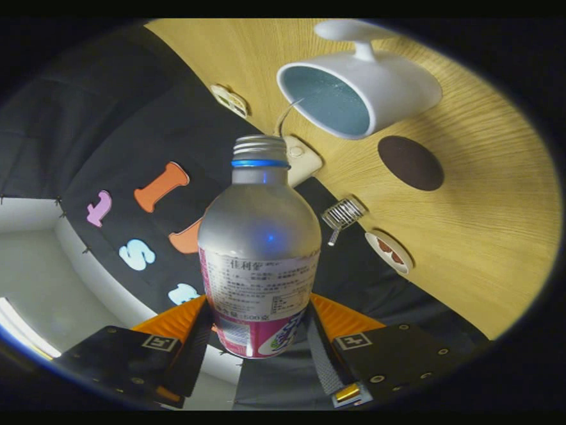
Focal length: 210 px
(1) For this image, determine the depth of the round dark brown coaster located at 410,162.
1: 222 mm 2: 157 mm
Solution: 1: 222 mm
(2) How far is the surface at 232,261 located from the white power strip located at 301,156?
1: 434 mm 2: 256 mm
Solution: 1: 434 mm
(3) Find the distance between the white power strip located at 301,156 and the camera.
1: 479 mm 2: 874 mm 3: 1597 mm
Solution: 1: 479 mm
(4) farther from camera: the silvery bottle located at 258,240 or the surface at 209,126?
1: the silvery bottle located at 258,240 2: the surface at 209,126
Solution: 2: the surface at 209,126
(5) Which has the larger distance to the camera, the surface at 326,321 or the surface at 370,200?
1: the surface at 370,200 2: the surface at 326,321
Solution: 1: the surface at 370,200
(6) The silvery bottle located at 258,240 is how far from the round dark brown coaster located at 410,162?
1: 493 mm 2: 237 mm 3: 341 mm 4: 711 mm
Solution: 2: 237 mm
